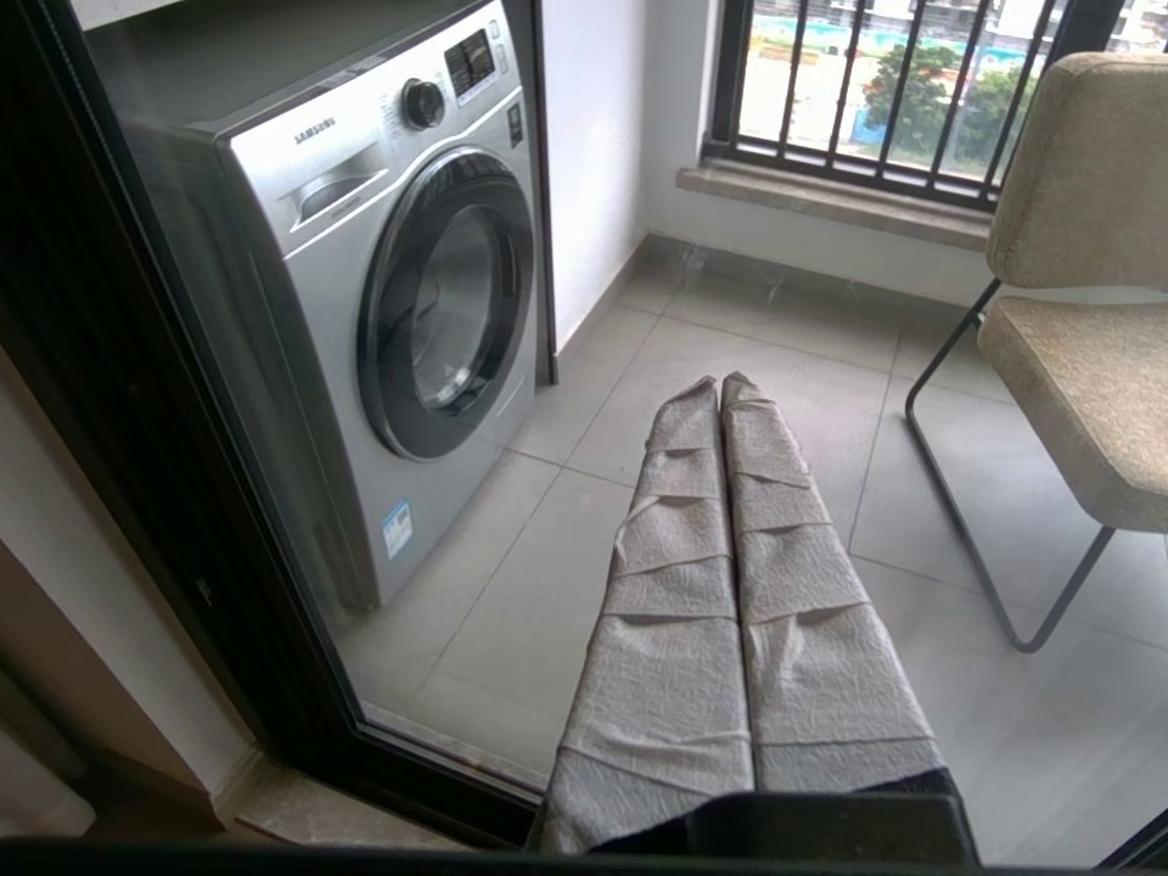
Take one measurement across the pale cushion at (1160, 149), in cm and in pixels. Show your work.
Physical size ≈ 40.4 cm
Endpoints: (1157, 286), (1163, 55)
Size in the image = √((1163 − 1157)² + (286 − 55)²) = 231 px
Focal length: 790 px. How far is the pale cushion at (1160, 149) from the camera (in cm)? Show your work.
Distance from the camera = focal length × physical size / size in the image = 790 × 40.4 / 231 = 138.2 cm
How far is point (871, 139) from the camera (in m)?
1.853
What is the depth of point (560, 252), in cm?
159.0
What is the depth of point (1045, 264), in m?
1.395
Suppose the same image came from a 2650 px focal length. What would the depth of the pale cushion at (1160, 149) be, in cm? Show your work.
Distance from the camera = focal length × physical size / size in the image = 2650 × 40.4 / 231 = 463.5 cm
